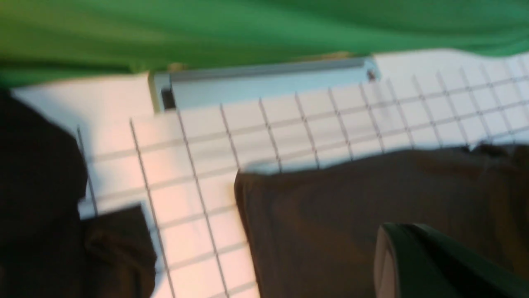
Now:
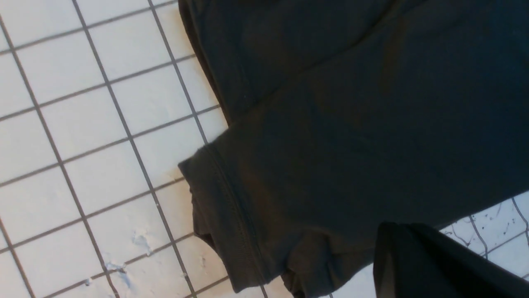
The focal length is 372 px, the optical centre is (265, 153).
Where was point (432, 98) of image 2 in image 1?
out of view
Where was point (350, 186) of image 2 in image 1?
out of view
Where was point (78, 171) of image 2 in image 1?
out of view
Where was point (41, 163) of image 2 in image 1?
out of view
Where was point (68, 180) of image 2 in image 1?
out of view
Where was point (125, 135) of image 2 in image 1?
out of view
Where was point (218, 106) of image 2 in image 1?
out of view
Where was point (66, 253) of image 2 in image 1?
out of view
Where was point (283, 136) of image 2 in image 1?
out of view
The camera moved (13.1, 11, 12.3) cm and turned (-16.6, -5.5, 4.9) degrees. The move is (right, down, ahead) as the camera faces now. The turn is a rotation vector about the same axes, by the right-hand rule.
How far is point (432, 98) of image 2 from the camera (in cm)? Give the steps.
In image 1: out of view, so can't triangulate
Depth by eye ≈ 26.9 cm
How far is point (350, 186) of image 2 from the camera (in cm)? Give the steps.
In image 1: out of view, so can't triangulate
Depth by eye ≈ 24.2 cm
